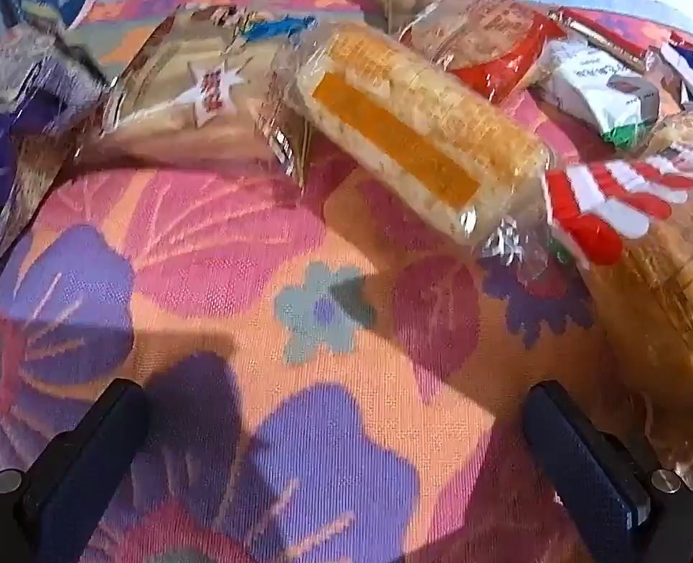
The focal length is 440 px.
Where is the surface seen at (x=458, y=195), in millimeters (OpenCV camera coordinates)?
(27, -21, 105)

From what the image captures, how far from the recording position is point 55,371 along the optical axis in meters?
0.108

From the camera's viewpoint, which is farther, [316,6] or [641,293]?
[316,6]

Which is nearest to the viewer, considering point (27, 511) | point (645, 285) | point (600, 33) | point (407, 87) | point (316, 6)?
point (27, 511)

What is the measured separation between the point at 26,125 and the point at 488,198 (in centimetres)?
14.2

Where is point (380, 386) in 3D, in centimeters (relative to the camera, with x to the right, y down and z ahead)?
(0.9, 2.7, 11.3)

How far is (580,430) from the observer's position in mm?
84

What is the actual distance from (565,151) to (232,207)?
0.136 meters

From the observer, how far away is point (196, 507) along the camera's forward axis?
0.094 metres

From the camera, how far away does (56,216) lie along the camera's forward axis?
5.39 inches

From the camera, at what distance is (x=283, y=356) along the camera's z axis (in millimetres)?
116

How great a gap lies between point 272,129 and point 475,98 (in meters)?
0.064

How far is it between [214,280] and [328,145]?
0.221 feet

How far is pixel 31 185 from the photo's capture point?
12.4 cm

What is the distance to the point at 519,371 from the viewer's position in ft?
0.380

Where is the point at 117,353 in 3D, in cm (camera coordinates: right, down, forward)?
(-6.5, 2.1, 11.3)

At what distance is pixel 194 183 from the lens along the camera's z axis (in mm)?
147

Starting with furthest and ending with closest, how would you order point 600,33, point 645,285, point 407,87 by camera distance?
point 600,33 > point 407,87 > point 645,285

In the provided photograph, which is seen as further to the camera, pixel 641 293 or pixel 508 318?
pixel 508 318

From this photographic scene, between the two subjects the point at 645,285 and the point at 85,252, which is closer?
the point at 645,285

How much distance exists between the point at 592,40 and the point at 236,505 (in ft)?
0.823

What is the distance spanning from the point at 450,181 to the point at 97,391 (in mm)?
110

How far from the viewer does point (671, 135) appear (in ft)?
0.423
